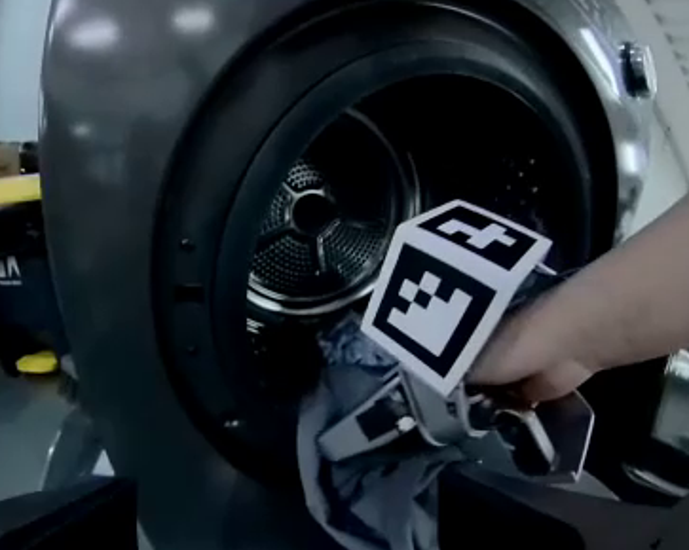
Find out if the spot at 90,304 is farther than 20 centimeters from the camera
no
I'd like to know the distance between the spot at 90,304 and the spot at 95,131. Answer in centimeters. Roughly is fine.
10 centimeters
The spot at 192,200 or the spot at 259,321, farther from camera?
the spot at 259,321
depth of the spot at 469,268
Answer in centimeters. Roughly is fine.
13 centimeters
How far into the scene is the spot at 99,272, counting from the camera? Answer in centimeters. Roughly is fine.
12 centimeters
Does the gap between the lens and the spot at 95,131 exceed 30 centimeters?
no
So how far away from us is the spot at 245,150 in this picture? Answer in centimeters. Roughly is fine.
15 centimeters
